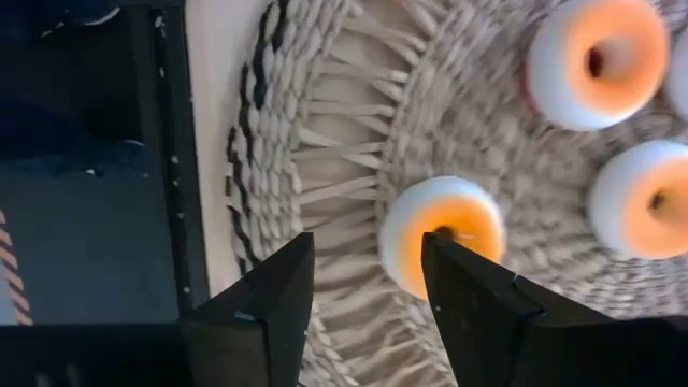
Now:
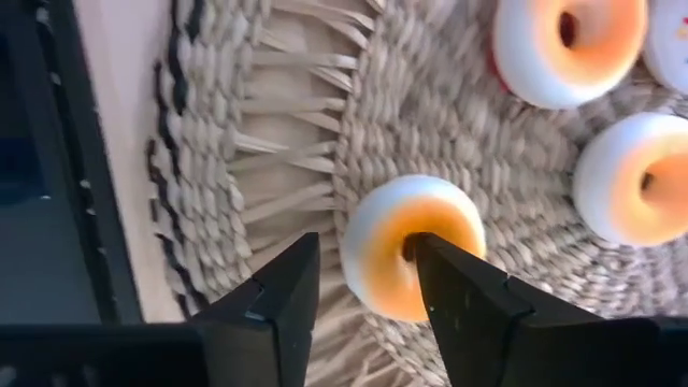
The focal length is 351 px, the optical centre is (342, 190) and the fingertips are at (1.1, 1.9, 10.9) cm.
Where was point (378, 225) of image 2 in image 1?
[412, 217]
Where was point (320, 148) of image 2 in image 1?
[370, 147]
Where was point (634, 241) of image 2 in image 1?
[642, 253]
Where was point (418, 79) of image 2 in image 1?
[459, 95]
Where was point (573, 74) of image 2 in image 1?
[597, 101]
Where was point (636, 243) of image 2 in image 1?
[644, 255]
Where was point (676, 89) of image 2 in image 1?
out of view
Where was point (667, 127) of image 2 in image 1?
[680, 154]
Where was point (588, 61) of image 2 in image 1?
[612, 91]
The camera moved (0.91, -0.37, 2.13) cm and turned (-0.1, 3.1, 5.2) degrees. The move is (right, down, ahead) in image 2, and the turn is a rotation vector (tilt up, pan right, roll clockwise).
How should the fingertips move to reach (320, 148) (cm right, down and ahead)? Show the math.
In image 1: (370, 147)
Lens distortion: small
With the camera's turn undone = (370, 147) rotated by (0.1, -3.1, -5.2) degrees = (347, 145)
Shift in x = 347 - 320 = 27 px
Pixels from centre = 347 - 342 = 5 px
Depth = (focal length * move right - pixels from centre * move ahead) / shift = (351 * 0.91 - 5 * 2.13) / 27 = (319.41 - 10.65) / 27 = 308.76 / 27 = 11.4 cm
Right of the camera = (x - centre x) * depth / focal length = (320 - 342) * 11.4 / 351 = -0.7 cm
Down from the camera = (y - centre y) * depth / focal length = (148 - 190) * 11.4 / 351 = -1.4 cm
From the fingertips = (right, down, depth) - fingertips = (-0.7, -1.4, 11.4) - (1.1, 1.9, 10.9) = (-1.8, -3.3, 0.5) cm
Between the fingers? no
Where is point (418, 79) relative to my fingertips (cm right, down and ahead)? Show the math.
In image 1: (459, 95)
Lens distortion: small
With the camera's turn undone = (459, 95) rotated by (0.1, -3.1, -5.2) degrees = (429, 87)
Shift in x = 429 - 418 = 11 px
Pixels from centre = 429 - 342 = 87 px
Depth = (focal length * move right - pixels from centre * move ahead) / shift = (351 * 0.91 - 87 * 2.13) / 11 = (319.41 - 185.31) / 11 = 134.1 / 11 = 12.2 cm
Right of the camera = (x - centre x) * depth / focal length = (418 - 342) * 12.2 / 351 = 2.6 cm
Down from the camera = (y - centre y) * depth / focal length = (79 - 190) * 12.2 / 351 = -3.9 cm
From the fingertips = (right, down, depth) - fingertips = (2.6, -3.9, 12.2) - (1.1, 1.9, 10.9) = (1.5, -5.8, 1.3) cm
Between the fingers? no
